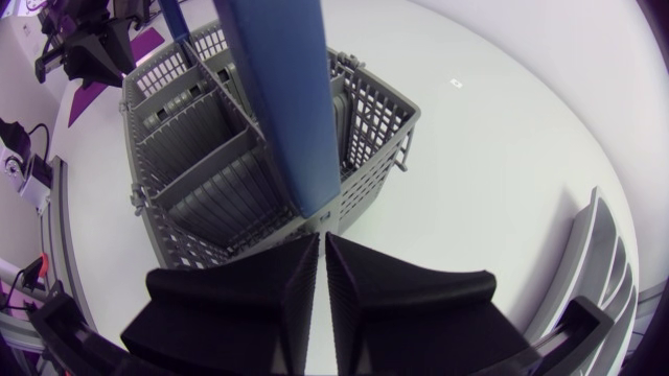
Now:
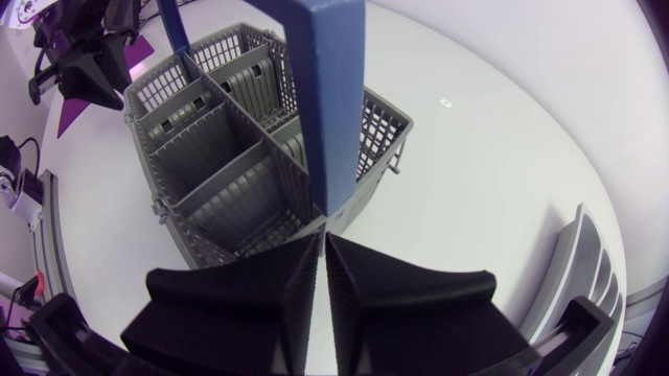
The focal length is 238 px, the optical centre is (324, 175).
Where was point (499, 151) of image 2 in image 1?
[511, 132]
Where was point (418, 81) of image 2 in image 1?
[428, 62]
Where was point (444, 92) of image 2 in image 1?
[454, 73]
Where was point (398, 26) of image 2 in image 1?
[407, 12]
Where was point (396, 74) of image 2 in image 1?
[405, 55]
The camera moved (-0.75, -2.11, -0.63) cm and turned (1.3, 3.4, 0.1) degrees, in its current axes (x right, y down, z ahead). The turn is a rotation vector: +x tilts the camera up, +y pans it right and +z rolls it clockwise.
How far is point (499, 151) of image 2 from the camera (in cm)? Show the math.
Same point in image 1: (511, 132)
Lens distortion: too large to triangulate
Estimated depth ≈ 28.2 cm
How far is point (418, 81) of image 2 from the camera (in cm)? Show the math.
Same point in image 1: (428, 62)
Lens distortion: too large to triangulate
Estimated depth ≈ 34.6 cm
